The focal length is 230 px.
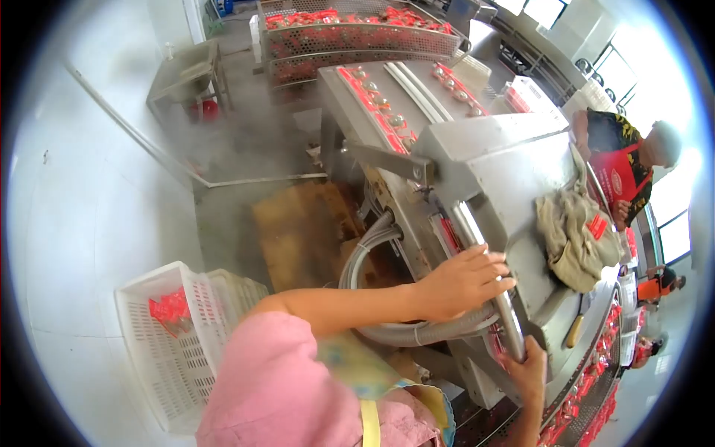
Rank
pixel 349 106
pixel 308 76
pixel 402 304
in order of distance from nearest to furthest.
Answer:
1. pixel 402 304
2. pixel 349 106
3. pixel 308 76

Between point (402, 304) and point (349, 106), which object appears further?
point (349, 106)

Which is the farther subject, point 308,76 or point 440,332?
point 308,76

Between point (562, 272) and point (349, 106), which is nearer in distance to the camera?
point (562, 272)

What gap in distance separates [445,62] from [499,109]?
47.0cm

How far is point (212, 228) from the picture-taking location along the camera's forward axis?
4.025 feet

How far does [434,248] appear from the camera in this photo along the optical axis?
600 millimetres

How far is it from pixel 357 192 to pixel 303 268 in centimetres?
52.5

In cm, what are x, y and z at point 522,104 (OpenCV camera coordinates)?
(114.1, -78.9, 115.4)

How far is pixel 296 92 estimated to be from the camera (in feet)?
3.406

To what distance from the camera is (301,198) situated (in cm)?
134.4

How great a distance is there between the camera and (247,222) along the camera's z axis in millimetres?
1270

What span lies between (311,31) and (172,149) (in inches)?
39.73

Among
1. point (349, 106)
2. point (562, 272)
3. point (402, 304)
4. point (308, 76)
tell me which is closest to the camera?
point (402, 304)

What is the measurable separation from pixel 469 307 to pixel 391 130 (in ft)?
1.881

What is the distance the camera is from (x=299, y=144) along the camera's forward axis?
1452 millimetres

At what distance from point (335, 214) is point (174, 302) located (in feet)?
3.386

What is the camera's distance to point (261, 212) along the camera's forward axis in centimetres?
129.0

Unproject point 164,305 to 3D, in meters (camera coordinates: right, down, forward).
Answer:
(-0.632, 0.286, 0.499)

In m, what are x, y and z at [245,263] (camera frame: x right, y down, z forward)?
(-0.683, 0.277, 1.245)

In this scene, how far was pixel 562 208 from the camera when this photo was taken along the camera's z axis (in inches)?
12.73

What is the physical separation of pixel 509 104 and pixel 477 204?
1.426 meters

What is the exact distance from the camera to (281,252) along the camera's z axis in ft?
4.124
